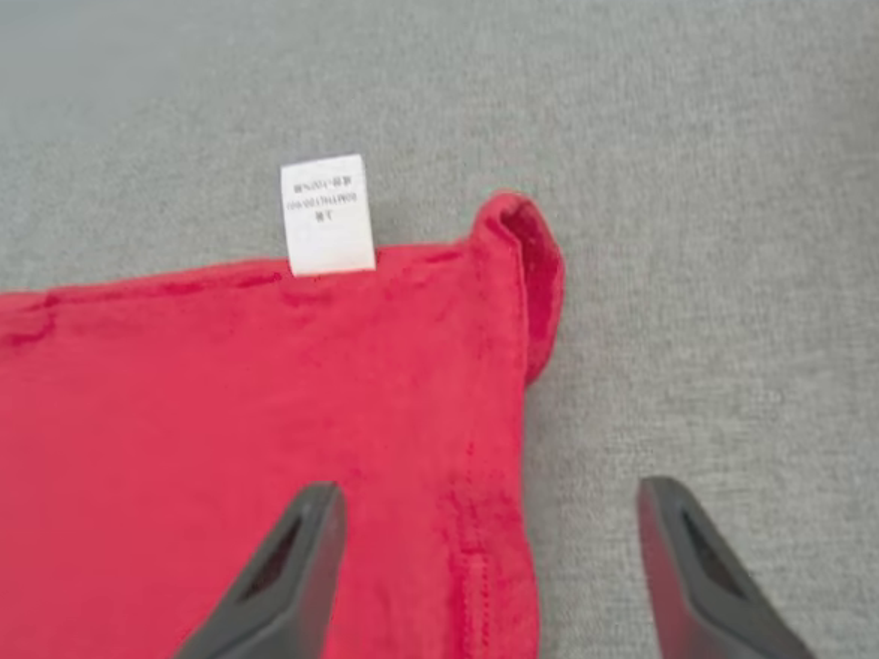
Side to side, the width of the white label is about 0.026 meters.
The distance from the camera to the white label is 0.225 meters.
